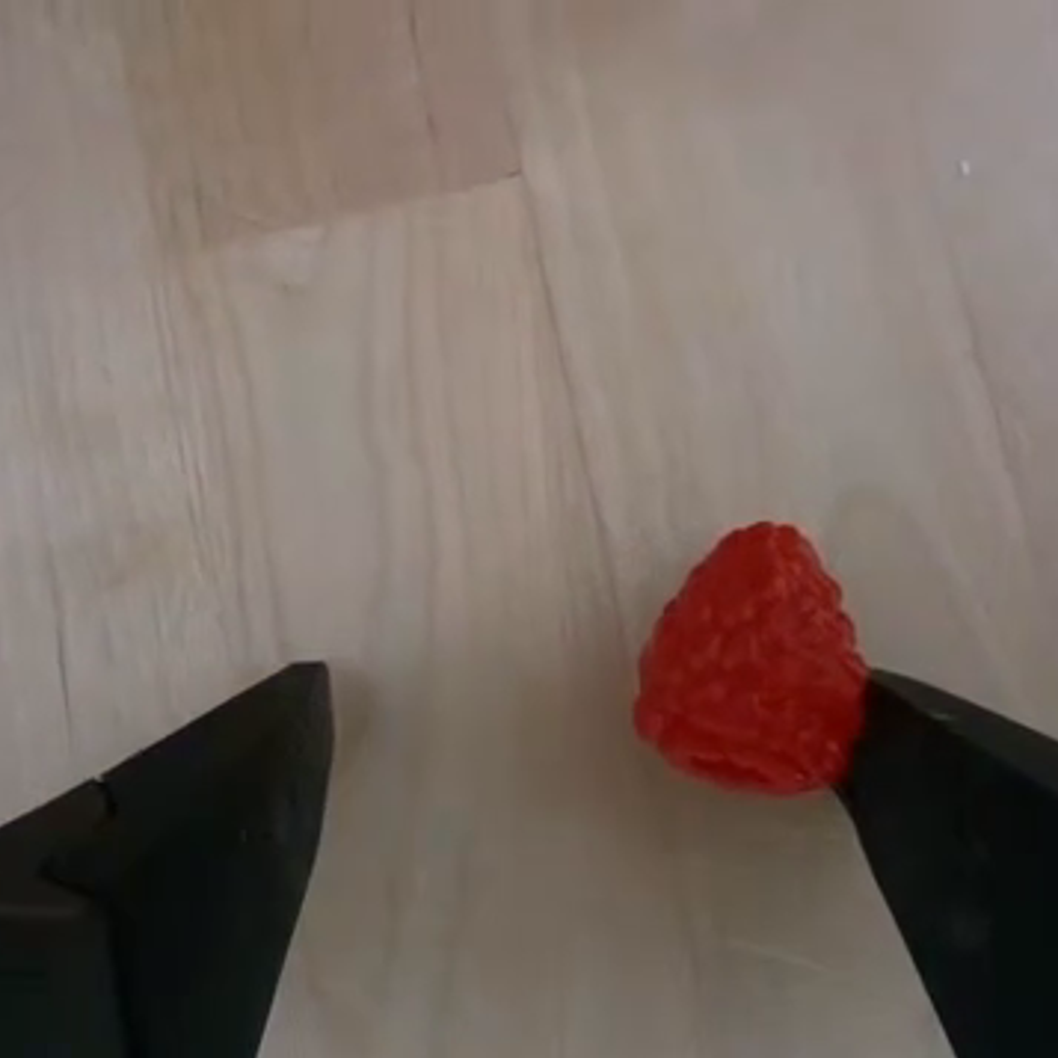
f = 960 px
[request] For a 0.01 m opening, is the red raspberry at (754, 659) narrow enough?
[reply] no
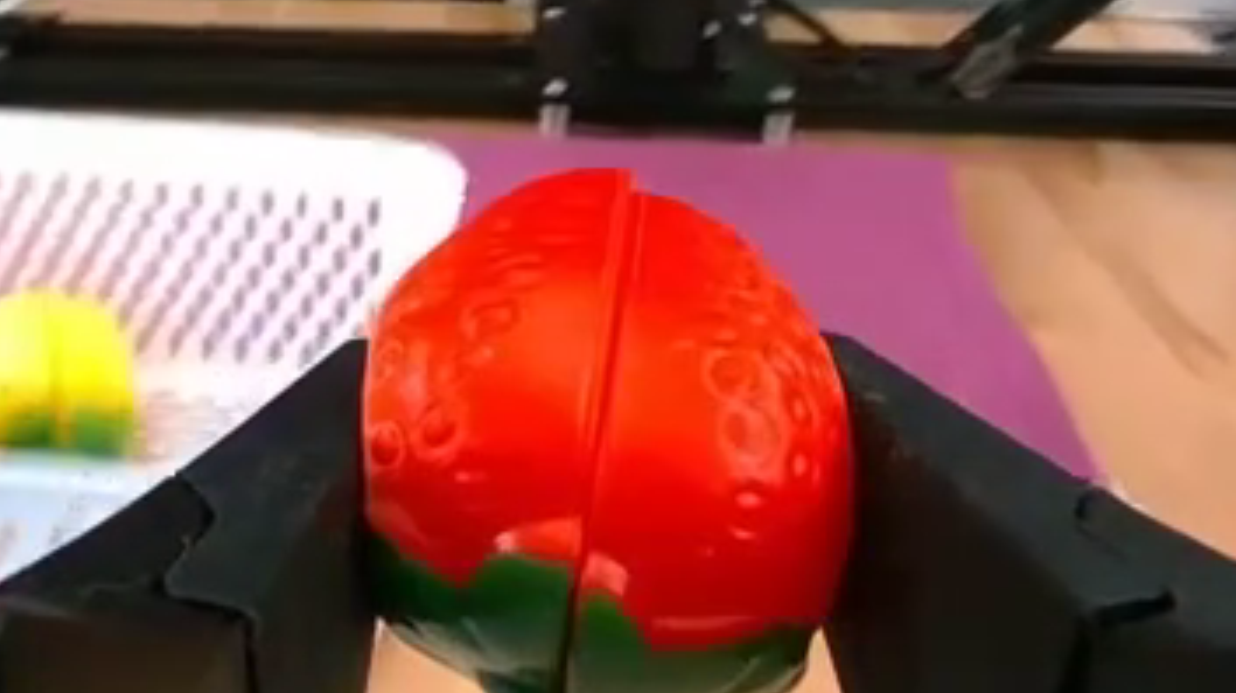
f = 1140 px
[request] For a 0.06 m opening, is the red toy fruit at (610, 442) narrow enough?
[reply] yes
